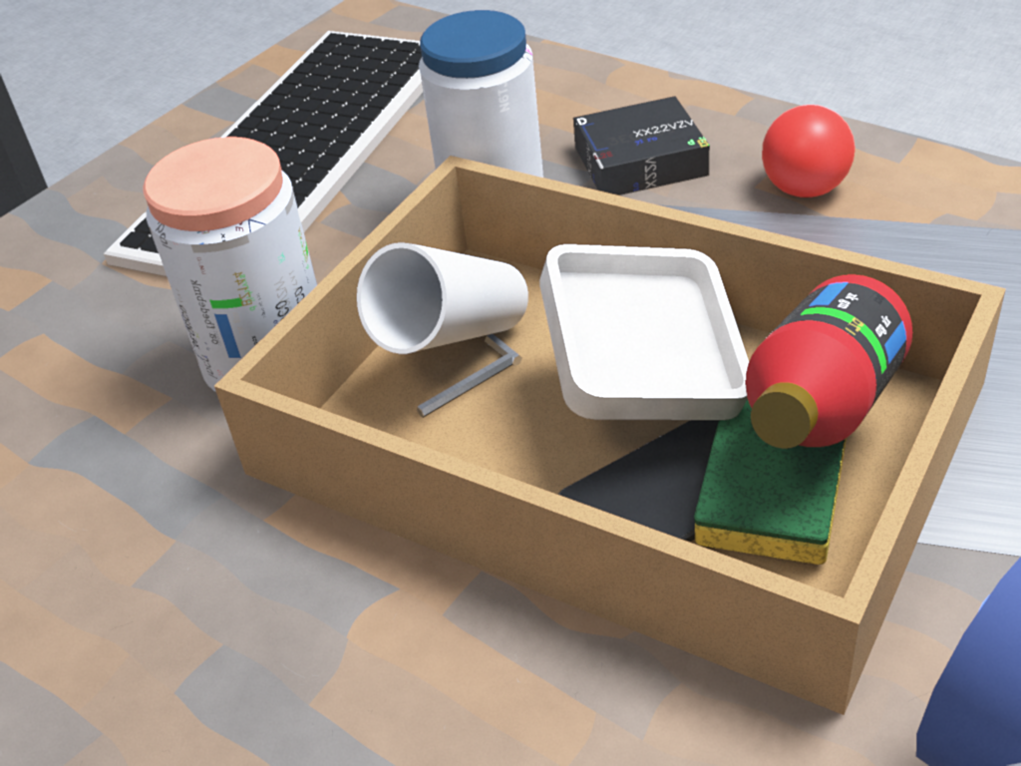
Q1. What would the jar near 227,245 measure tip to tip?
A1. Approximately 125 millimeters

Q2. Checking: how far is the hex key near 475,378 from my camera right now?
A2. Approximately 791 millimeters

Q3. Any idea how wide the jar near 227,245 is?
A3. Approximately 86 millimeters

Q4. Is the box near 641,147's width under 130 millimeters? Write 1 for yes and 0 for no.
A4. 1

